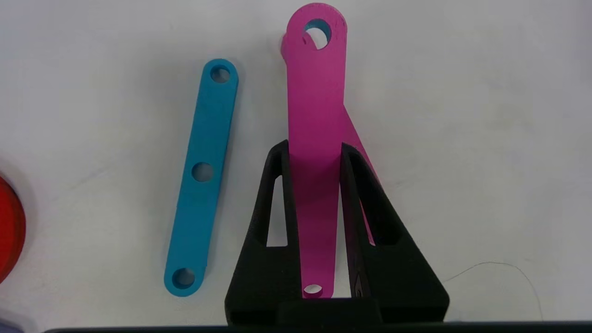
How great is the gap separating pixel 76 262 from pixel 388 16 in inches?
8.62

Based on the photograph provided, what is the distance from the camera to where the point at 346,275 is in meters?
0.161

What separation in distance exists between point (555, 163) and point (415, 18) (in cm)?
13.5

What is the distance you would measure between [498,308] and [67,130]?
0.844ft

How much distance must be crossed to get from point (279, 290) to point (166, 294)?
10.2cm

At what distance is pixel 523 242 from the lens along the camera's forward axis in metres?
0.185

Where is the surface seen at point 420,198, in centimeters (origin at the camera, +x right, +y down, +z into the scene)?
(7.5, 2.0, 17.5)

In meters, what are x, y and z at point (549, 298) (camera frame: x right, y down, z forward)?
(0.160, 0.083, 0.184)

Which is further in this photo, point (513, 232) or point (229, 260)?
point (513, 232)

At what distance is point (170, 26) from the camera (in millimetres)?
161

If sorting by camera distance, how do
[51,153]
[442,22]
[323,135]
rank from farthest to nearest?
[442,22]
[51,153]
[323,135]

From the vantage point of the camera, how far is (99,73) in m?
0.151

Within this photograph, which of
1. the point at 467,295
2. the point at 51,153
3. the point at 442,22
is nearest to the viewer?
the point at 51,153

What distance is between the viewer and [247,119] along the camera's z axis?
162 mm

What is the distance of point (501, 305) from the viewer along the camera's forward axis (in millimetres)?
177

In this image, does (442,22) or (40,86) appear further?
(442,22)

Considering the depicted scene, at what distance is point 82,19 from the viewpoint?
0.153 meters

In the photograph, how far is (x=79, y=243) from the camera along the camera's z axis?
139 millimetres

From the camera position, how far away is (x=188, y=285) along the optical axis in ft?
0.467

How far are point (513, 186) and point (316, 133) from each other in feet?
0.513

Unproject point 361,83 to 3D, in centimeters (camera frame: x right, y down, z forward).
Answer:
(4.1, -4.8, 17.8)

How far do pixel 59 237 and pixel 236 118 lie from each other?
0.331 feet
